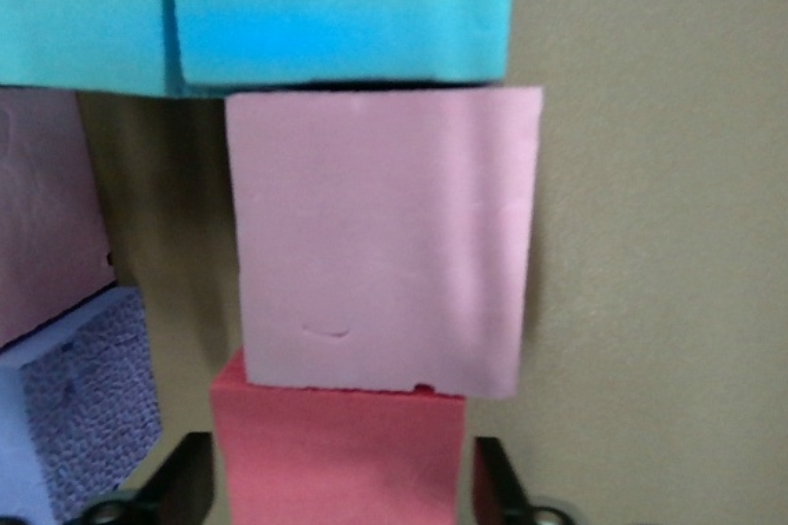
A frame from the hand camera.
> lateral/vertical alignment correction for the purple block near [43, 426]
Roughly 7.6 cm left and 2.4 cm up.
